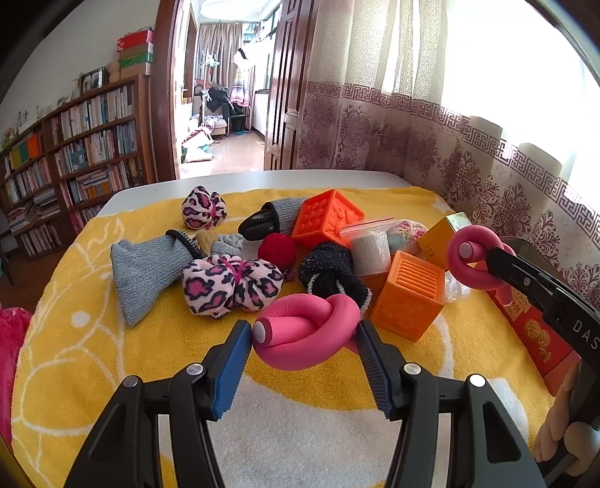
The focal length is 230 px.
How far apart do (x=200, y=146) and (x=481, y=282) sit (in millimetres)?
3383

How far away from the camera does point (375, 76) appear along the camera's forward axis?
1.629 ft

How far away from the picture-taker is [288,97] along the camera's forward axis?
1088 millimetres

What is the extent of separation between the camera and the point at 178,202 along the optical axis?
35.4 centimetres

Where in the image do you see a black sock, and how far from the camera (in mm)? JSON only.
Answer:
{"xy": [330, 274], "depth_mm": 197}

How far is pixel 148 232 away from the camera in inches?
11.03

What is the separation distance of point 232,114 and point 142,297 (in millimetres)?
4648

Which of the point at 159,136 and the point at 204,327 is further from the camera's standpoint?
the point at 159,136

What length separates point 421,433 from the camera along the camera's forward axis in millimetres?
45

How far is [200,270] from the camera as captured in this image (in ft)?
0.57

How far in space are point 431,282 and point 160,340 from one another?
24.2 centimetres

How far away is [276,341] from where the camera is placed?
0.10 metres

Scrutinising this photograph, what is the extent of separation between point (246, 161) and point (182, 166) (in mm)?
879

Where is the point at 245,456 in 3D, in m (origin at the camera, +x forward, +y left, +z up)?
(0.106, 0.037, -0.123)

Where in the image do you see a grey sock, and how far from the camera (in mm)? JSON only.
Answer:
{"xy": [146, 263], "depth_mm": 177}

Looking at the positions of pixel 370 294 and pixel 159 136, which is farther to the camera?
pixel 159 136

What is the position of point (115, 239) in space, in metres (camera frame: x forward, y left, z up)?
(0.261, 0.286, 0.038)

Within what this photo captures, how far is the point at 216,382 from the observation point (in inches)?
2.70

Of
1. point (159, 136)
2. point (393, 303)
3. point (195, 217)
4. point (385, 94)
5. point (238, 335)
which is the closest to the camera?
point (238, 335)

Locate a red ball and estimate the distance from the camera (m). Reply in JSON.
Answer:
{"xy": [278, 246], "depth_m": 0.230}
